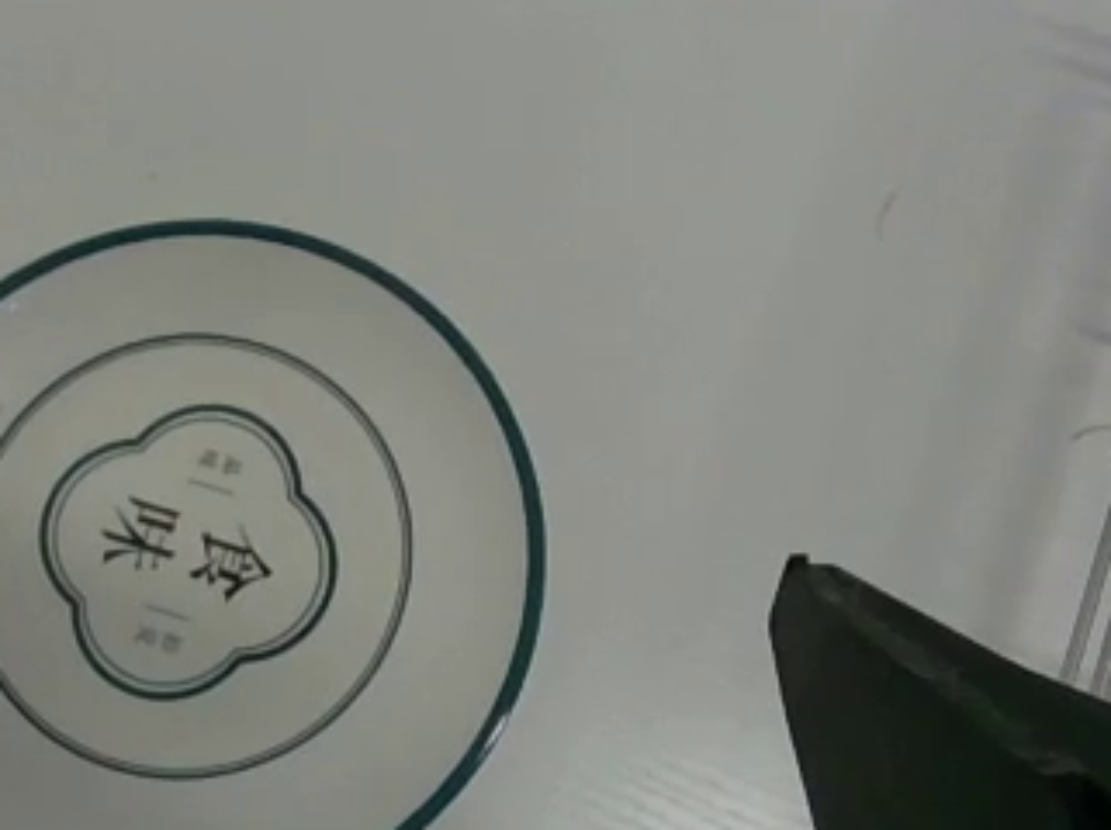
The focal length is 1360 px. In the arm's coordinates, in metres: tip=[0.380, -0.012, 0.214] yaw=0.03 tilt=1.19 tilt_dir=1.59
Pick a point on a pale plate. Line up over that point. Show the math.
Pale plate: pixel (188, 575)
Where the gripper would land: (372, 755)
Error right in the picture ≈ -0.049 m
Error up in the picture ≈ 0.046 m
Picture right, in the arm's axes = (cos(yaw), sin(yaw)) = (cos(0.03), sin(0.03)) = (1.000, 0.030)
Picture up, in the arm's axes = (-sin(yaw), cos(yaw)) = (-0.030, 1.000)
Move = error right × picture right + error up × picture up = -0.049 × (1.000, 0.030) + 0.046 × (-0.030, 1.000) = (-0.050, 0.045) m
Goal = tip + move = (0.380, -0.012) + (-0.050, 0.045) = (0.330, 0.033) m
Length of the move = √((-0.050)² + 0.045²) = 0.067 m
Lined up already (within 0.02 m)? 0.067 ≥ 0.02, so no
